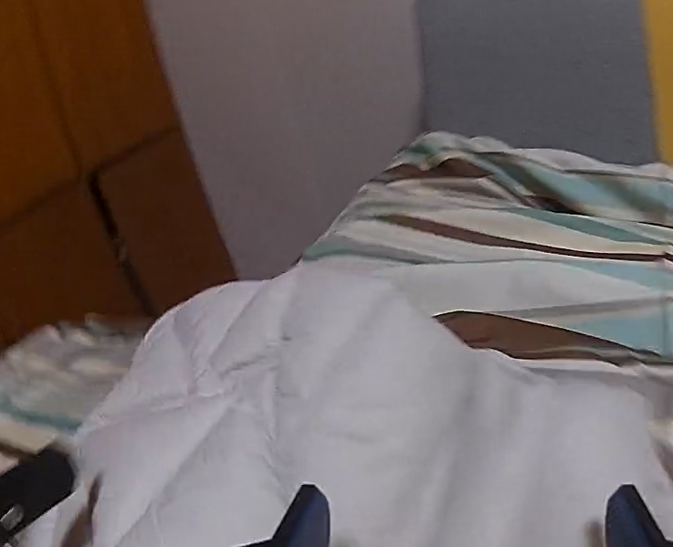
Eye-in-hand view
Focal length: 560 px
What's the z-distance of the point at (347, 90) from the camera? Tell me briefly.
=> Approximately 4.4 ft.
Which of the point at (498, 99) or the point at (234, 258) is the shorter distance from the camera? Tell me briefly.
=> The point at (498, 99) is in front.
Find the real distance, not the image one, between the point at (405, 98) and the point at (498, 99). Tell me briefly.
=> Just about 1.5 ft.
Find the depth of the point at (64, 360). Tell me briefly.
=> Maybe 2.2 ft.
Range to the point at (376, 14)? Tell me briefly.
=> Close to 4.0 ft.
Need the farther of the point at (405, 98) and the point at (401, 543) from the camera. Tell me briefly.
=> I'd go with the point at (405, 98).
